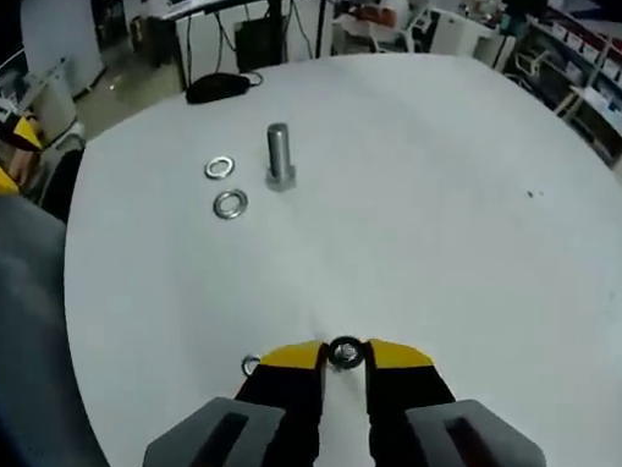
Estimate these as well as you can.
1. If I'm looking through this camera, how far away is point <433, 55>?
583 mm
2. What is the distance between the camera and point <335, 7>?
1624 mm
3. Camera distance of point <491, 32>?
2191 mm
4. Please determine how far apart point <433, 55> and point <491, 32> are.
3657 mm
5. Which has the larger distance to the camera, point <494, 117> or point <376, 15>?
point <376, 15>
6. How far is point <196, 366> from where the picture was taken?
166 mm
7. What distance is point <300, 149> from the camera at?
294 mm
